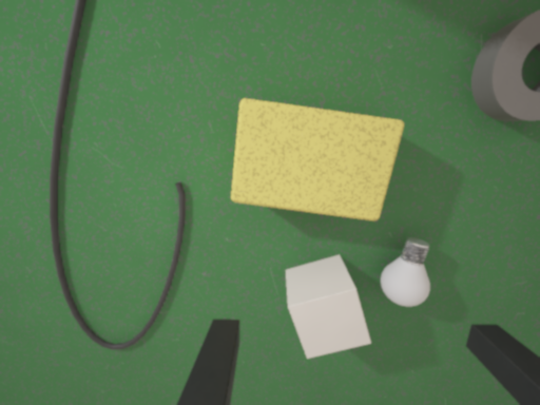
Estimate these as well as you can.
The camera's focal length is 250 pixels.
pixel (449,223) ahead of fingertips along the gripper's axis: 14 cm
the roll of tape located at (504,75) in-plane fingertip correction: 13 cm to the right, 10 cm up
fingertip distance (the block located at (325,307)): 11 cm
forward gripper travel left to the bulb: 11 cm
